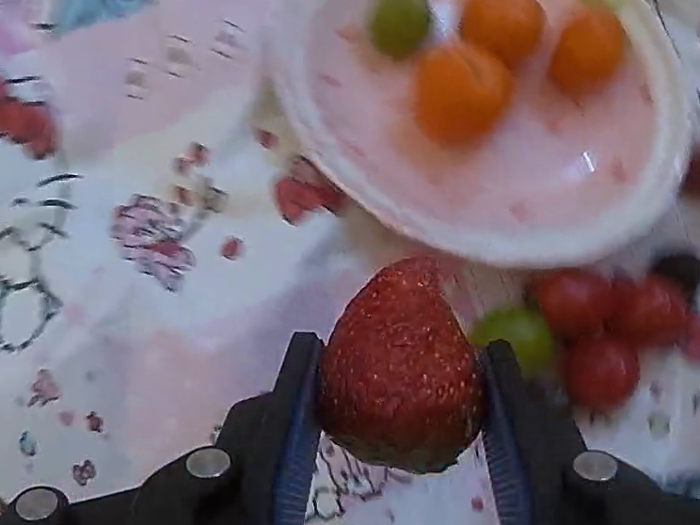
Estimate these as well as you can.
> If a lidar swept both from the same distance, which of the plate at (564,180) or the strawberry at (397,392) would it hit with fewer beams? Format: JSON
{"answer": "the strawberry"}
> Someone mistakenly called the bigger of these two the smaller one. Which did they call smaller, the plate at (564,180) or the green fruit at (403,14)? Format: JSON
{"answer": "the plate"}
